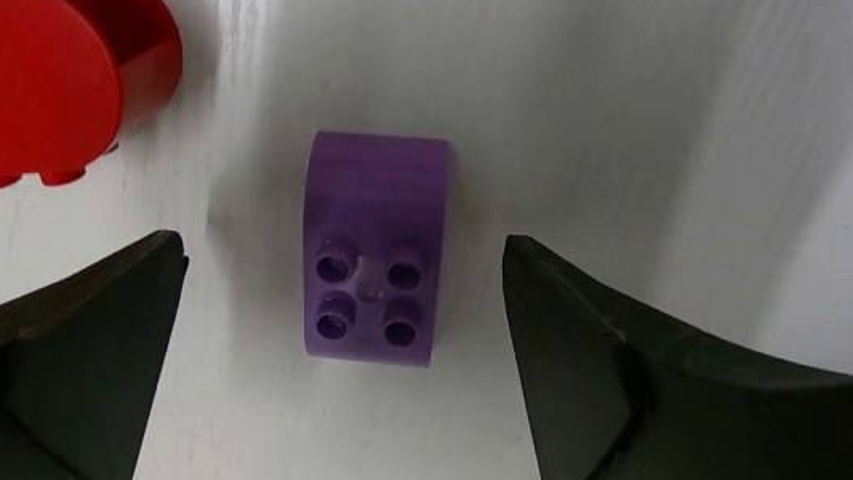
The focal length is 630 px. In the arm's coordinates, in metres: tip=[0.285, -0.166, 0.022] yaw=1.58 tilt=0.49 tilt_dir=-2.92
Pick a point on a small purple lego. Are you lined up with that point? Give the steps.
Small purple lego: at (375, 253)
Going straight down, the gripper lands at: (339, 249)
Error right in the image ≈ 0.009 m
Error up in the image ≈ 0.003 m
Image right, in the arm's axes = (cos(yaw), sin(yaw)) = (cos(1.58), sin(1.58)) = (-0.009, 1.000)
Image up, in the arm's axes = (-sin(yaw), cos(yaw)) = (-1.000, -0.009)
Move = error right × image right + error up × image up = 0.009 × (-0.009, 1.000) + 0.003 × (-1.000, -0.009) = (-0.003, 0.009) m
New position = tip + move = (0.285, -0.166) + (-0.003, 0.009) = (0.282, -0.157) m
Distance to move = √((-0.003)² + 0.009²) = 0.009 m
Lined up (within 0.02 m)? 0.009 < 0.02, so yes
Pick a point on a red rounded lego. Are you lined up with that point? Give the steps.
Red rounded lego: at (7, 85)
Going straight down, the gripper lands at: (339, 249)
Error right in the image ≈ -0.062 m
Error up in the image ≈ 0.044 m
Image right, in the arm's axes = (cos(yaw), sin(yaw)) = (cos(1.58), sin(1.58)) = (-0.009, 1.000)
Image up, in the arm's axes = (-sin(yaw), cos(yaw)) = (-1.000, -0.009)
Move = error right × image right + error up × image up = -0.062 × (-0.009, 1.000) + 0.044 × (-1.000, -0.009) = (-0.043, -0.062) m
New position = tip + move = (0.285, -0.166) + (-0.043, -0.062) = (0.242, -0.228) m
Distance to move = √((-0.043)² + (-0.062)²) = 0.075 m
Lined up (within 0.02 m)? 0.075 ≥ 0.02, so no
